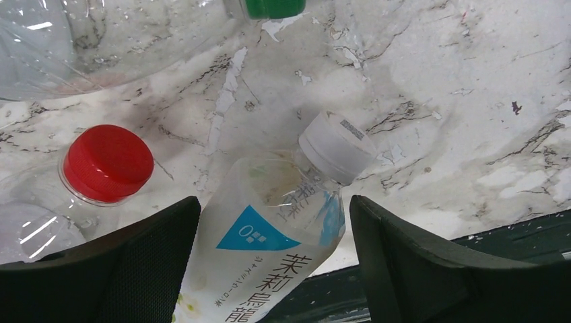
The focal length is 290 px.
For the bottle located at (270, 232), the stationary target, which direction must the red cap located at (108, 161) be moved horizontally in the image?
right
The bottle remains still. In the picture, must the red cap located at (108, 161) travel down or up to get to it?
down
